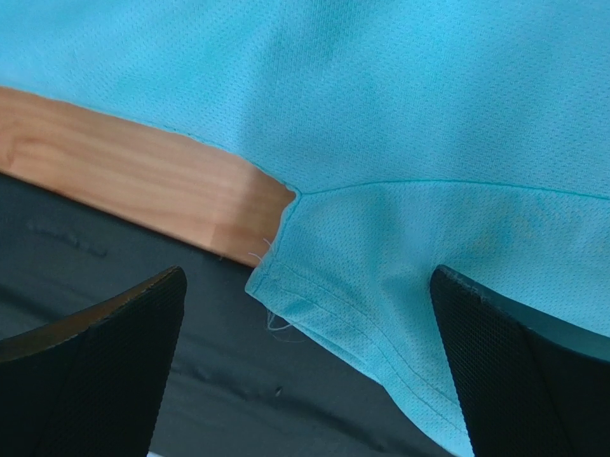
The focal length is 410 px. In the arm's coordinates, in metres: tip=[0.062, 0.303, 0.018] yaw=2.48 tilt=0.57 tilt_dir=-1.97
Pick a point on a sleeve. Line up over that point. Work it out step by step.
Sleeve: at (391, 263)
Where the gripper would land: (312, 272)
Offset right in the image: about 0.028 m
Offset up in the image: about 0.004 m
Image right, in the arm's axes = (cos(yaw), sin(yaw)) = (cos(2.48), sin(2.48)) = (-0.789, 0.614)
Image up, in the arm's axes = (-sin(yaw), cos(yaw)) = (-0.614, -0.789)
Move = offset right * image right + offset up * image up = 0.028 * (-0.789, 0.614) + 0.004 * (-0.614, -0.789) = (-0.025, 0.014) m
New position = tip + move = (0.062, 0.303) + (-0.025, 0.014) = (0.037, 0.317) m
Distance to move = sqrt((-0.025)^2 + 0.014^2) = 0.029 m
Lined up before the move (within 0.02 m)? 0.029 >= 0.02, so no
